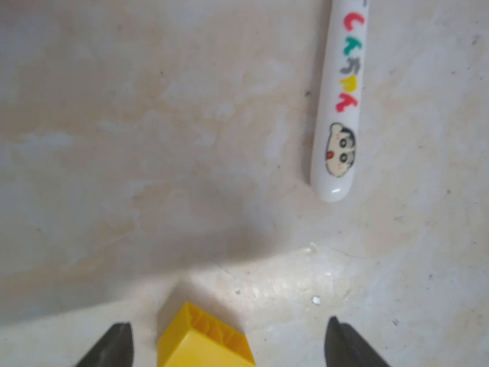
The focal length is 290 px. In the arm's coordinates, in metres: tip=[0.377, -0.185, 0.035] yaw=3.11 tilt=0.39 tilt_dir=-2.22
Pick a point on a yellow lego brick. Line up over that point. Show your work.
Yellow lego brick: at (204, 360)
Where the gripper would land: (211, 297)
Gap right in the image ~ -0.006 m
Gap up in the image ~ -0.014 m
Image right, in the arm's axes = (cos(yaw), sin(yaw)) = (cos(3.11), sin(3.11)) = (-1.000, 0.032)
Image up, in the arm's axes = (-sin(yaw), cos(yaw)) = (-0.032, -1.000)
Move = gap right * image right + gap up * image up = -0.006 * (-1.000, 0.032) + (-0.014) * (-0.032, -1.000) = (0.006, 0.014) m
Target = tip + move = (0.377, -0.185) + (0.006, 0.014) = (0.383, -0.171) m
Distance to move = sqrt(0.006**2 + 0.014**2) = 0.015 m
Lined up already (within 0.02 m)? 0.015 < 0.02, so yes
